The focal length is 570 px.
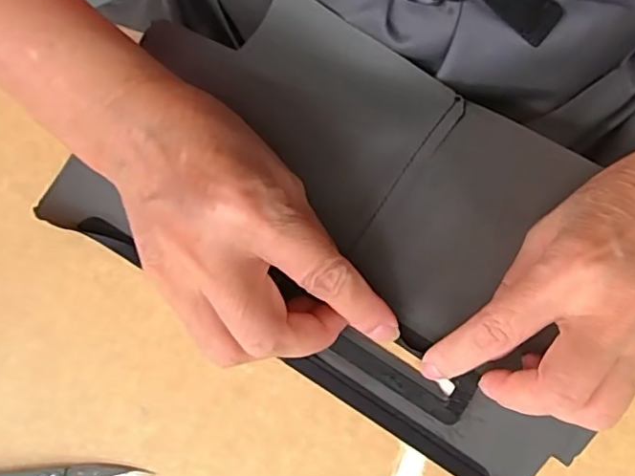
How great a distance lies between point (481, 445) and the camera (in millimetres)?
243

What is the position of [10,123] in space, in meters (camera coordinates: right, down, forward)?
(-0.149, -0.055, 0.325)

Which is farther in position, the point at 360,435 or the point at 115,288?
the point at 115,288

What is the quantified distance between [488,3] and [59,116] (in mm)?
207

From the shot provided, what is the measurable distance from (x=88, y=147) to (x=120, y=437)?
0.426 ft

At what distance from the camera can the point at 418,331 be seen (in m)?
0.26

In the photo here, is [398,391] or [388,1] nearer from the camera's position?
[398,391]

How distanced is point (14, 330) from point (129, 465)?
8.9 cm

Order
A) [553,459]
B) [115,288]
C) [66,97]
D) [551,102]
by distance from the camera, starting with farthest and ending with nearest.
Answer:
[551,102], [115,288], [66,97], [553,459]

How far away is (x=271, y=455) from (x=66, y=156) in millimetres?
179

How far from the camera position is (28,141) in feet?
1.05

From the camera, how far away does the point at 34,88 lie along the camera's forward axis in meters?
0.27

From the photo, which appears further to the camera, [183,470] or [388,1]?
[388,1]

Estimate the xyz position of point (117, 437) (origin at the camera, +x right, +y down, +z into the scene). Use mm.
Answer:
(-89, 93, 274)

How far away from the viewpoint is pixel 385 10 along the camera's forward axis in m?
0.30

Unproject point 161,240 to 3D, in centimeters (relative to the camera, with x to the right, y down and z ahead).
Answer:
(-5.7, 0.2, 23.1)

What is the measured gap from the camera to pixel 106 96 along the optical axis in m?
0.26

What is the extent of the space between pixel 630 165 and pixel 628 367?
8.7 centimetres

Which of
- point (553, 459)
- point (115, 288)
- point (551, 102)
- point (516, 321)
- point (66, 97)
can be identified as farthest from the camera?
point (551, 102)

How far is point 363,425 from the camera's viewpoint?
25.5 cm

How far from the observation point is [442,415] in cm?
24.9

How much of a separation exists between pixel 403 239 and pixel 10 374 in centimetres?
19.8

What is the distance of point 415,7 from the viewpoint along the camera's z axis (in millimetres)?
297
